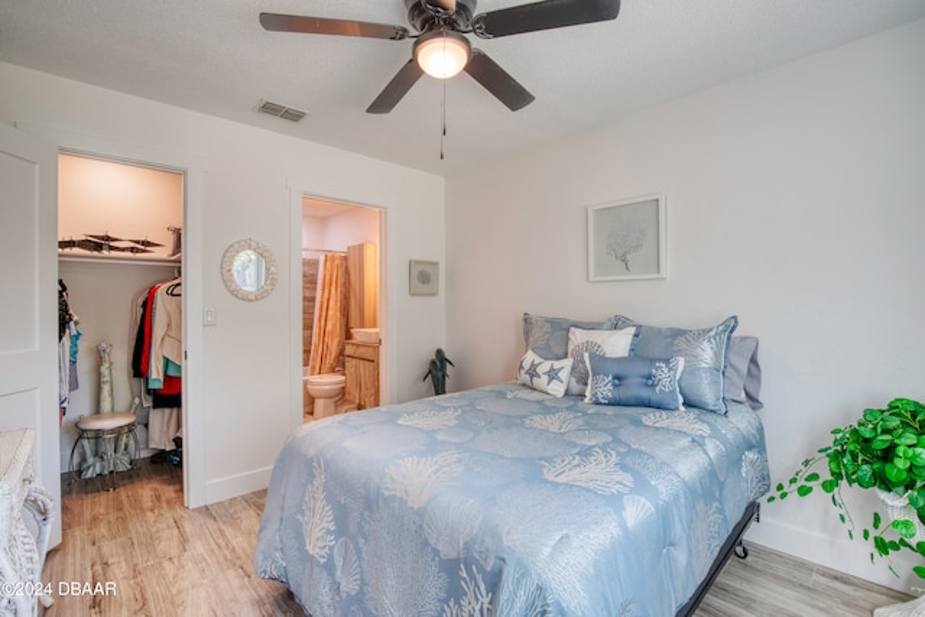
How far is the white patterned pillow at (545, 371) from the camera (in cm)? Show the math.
Endpoints: (518, 367), (569, 378)
Real size ≈ 30.7 cm
Size in pixels = √((569 − 518)² + (378 − 367)²) = 52 px
Focal length ≈ 430 px
Distance = focal length × real size ÷ size in pixels = 430 × 30.7 ÷ 52 = 253.9 cm
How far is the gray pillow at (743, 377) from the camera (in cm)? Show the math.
Endpoints: (750, 336), (753, 409)
Real size ≈ 37.6 cm
Size in pixels = √((753 − 750)² + (409 − 336)²) = 73 px
Distance = focal length × real size ÷ size in pixels = 430 × 37.6 ÷ 73 = 221.5 cm
